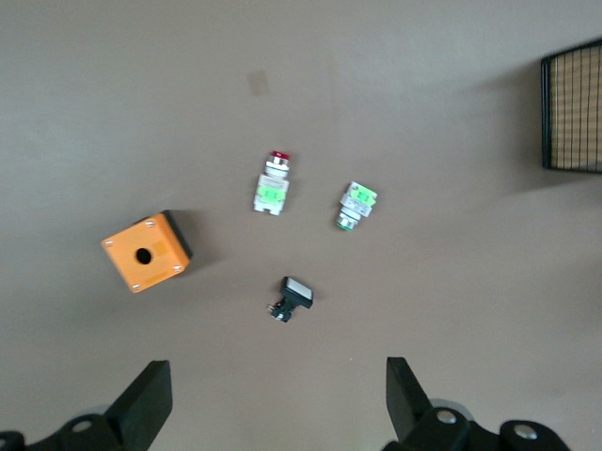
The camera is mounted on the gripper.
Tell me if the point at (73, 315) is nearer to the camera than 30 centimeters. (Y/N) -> N
